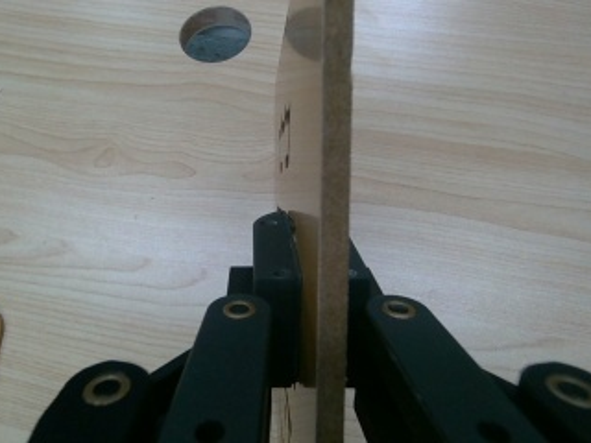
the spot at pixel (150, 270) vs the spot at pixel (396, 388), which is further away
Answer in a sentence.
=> The spot at pixel (150, 270) is farther.
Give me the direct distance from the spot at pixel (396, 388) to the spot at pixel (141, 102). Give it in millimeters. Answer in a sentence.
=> I get 244 millimetres.
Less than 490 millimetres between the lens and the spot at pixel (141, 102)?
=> Yes
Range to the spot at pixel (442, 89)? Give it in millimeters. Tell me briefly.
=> Approximately 252 millimetres.
